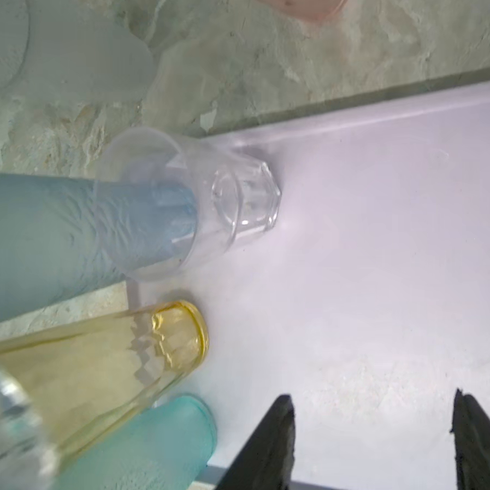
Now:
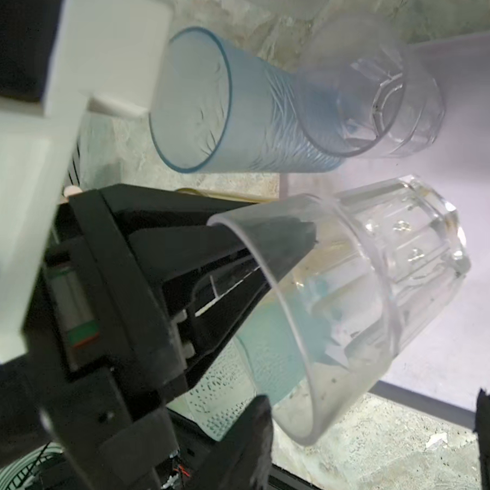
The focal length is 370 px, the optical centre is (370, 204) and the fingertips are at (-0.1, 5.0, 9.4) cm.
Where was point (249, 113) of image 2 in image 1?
[28, 249]
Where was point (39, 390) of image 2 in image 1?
out of view
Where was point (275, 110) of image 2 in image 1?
[71, 231]
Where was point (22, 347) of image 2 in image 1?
out of view
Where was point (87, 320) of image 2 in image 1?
out of view
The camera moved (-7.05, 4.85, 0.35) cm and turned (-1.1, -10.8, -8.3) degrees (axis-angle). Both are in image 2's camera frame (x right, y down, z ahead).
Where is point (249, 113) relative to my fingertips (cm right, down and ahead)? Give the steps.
In image 1: (28, 249)
Lens distortion: small
Without the rotation = (28, 249) rotated by (1.1, 10.8, 8.3) degrees = (137, 198)
Shift in x = 137 - 249 = -112 px
Pixels from centre = 137 - 370 = -233 px
Depth = (focal length * move right - pixels from centre * move ahead) / shift = (370 * (-7.05) - (-233) * 0.35) / (-112) = (-2608.5 - (-81.55)) / (-112) = -2526.95 / (-112) = 22.6 cm
Right of the camera: about -7.5 cm
Down from the camera: about -5.2 cm
Offset = (right, down, depth) - fingertips = (-7.5, -5.2, 22.6) - (-0.1, 5.0, 9.4) = (-7.4, -10.2, 13.2) cm
Between the fingers? no
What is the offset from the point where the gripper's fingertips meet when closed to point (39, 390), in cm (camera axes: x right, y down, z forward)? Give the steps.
In image 1: out of view, so can't triangulate
Estimated depth: about 8.2 cm
Right of the camera: about -7.4 cm
Down from the camera: about 3.9 cm
Offset = (right, down, depth) - fingertips = (-7.4, 3.9, 8.2) - (-0.1, 5.0, 9.4) = (-7.3, -1.1, -1.2) cm
Between the fingers? no
